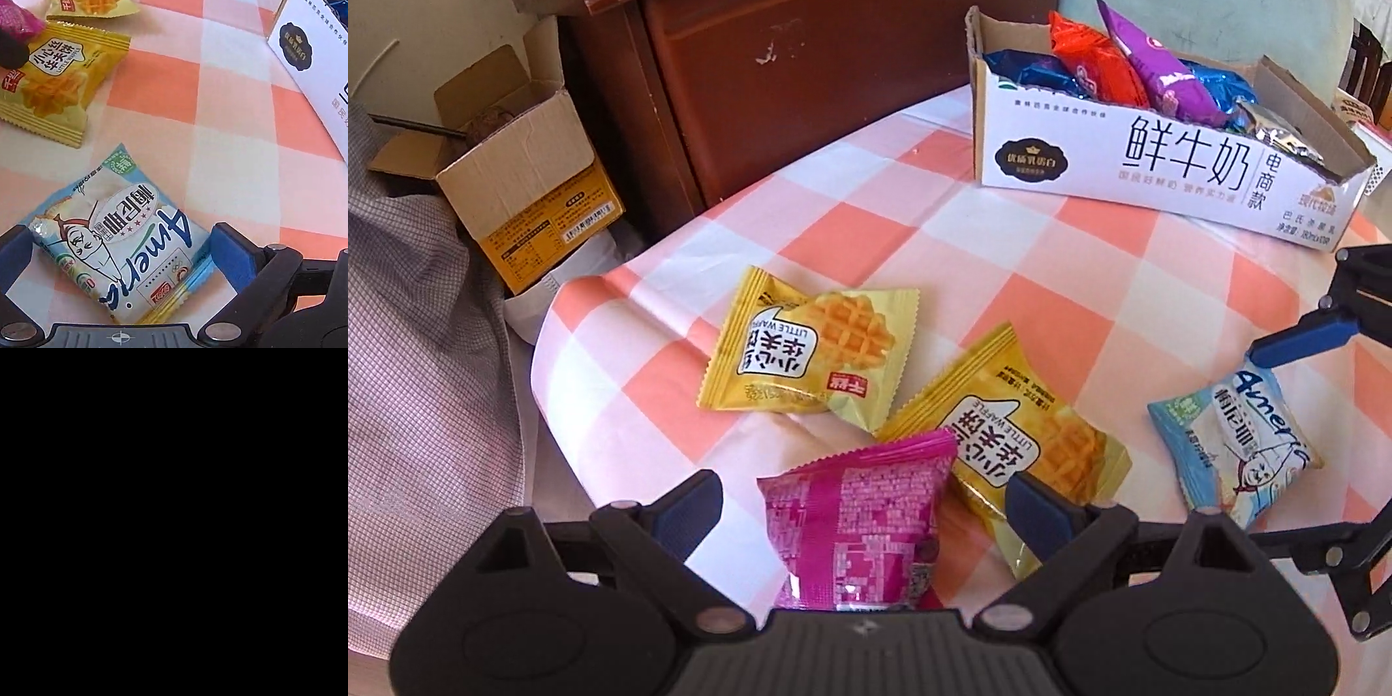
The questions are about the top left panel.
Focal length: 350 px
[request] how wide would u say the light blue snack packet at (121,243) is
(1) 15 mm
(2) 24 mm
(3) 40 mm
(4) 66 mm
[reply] 4
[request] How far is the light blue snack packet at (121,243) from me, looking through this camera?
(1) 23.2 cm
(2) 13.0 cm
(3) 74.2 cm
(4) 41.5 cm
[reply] 2
